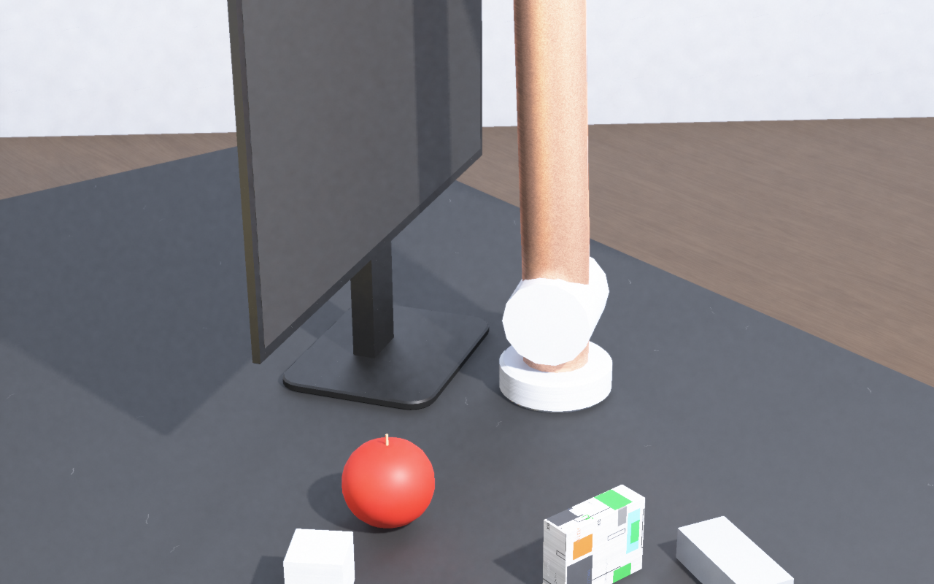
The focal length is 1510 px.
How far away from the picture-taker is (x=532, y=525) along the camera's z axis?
1344 mm

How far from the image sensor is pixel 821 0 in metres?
4.355

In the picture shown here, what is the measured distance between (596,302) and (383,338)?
0.255m

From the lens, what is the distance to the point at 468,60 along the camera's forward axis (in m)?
1.760

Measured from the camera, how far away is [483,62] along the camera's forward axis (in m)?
4.374

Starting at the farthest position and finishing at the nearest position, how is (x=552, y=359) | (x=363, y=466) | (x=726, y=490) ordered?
(x=552, y=359)
(x=726, y=490)
(x=363, y=466)

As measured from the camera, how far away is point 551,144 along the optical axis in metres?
1.443

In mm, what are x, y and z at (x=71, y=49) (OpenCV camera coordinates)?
(-1123, -688, 4294)

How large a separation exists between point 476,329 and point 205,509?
0.435m

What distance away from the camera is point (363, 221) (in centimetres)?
151.9

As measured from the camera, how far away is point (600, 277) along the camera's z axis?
5.105 ft

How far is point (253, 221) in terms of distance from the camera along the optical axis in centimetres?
128.8

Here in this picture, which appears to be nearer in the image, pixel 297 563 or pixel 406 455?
pixel 297 563

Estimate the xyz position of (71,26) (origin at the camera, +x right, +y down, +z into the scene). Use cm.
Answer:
(-111.4, -74.8, 426.8)

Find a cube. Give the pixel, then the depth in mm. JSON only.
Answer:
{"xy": [319, 558], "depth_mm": 1214}

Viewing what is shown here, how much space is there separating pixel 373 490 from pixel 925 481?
518mm

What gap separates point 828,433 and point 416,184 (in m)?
0.510

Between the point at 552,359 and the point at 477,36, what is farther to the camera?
the point at 477,36
